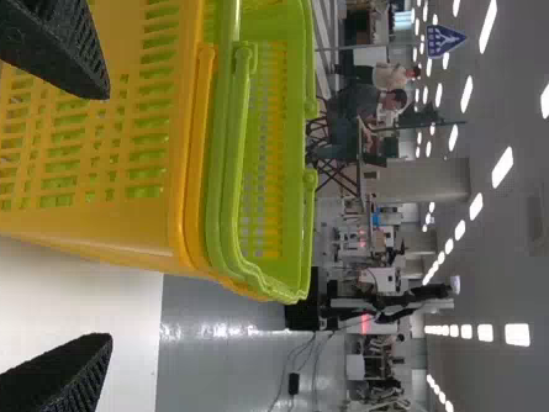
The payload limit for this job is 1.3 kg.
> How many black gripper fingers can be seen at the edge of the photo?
Two black gripper fingers can be seen.
> Say which is more distant from the camera: the spot located at 89,156 or the green basket located at 225,169.
spot located at 89,156
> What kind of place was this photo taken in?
A large indoor workspace or lab
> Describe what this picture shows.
A sideways view from a gripper shows stacked yellow and green plastic baskets on a white surface, with people, equipment and rows of ceiling lights in a large room behind them.
> How far is the spot at pixel 194,286 from where the picture was taken in centimetres?
253.4
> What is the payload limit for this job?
The payload limit is 1.3 kg.
